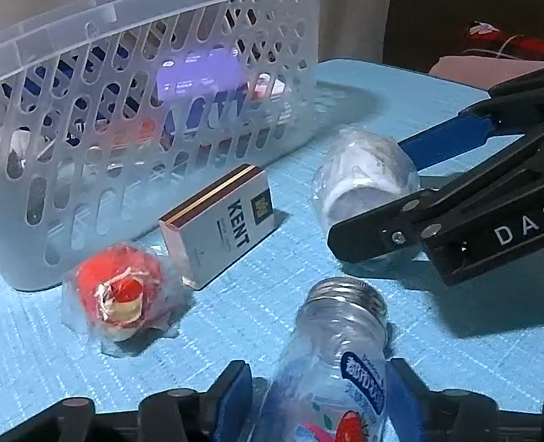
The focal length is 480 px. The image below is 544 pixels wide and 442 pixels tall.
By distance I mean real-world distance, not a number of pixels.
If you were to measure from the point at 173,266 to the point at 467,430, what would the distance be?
15.7 centimetres

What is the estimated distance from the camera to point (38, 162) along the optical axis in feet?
0.67

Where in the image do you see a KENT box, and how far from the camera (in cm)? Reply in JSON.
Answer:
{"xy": [220, 224], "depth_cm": 21.5}

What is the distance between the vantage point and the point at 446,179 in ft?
0.89

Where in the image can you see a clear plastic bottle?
(326,411)

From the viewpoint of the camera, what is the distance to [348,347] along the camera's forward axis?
0.14 meters

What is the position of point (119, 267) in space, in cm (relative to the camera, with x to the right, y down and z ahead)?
(-6.3, 1.8, 19.0)

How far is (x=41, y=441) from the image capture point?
0.08 meters

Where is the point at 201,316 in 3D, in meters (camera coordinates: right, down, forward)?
(-0.031, 0.041, 0.203)

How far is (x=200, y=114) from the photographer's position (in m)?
0.26

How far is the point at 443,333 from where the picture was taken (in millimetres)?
173

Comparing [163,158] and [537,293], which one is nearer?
[537,293]

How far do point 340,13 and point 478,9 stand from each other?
0.38m

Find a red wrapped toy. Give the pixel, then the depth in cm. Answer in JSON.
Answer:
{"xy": [120, 296], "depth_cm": 18.1}

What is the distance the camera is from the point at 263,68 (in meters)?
0.28

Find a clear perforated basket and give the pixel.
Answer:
(111, 109)

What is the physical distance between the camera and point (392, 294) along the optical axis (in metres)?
0.20

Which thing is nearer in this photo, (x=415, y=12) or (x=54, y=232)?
(x=54, y=232)

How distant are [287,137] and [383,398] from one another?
0.719 ft

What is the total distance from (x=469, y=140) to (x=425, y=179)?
50 mm

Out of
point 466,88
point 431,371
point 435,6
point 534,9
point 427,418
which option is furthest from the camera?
point 435,6
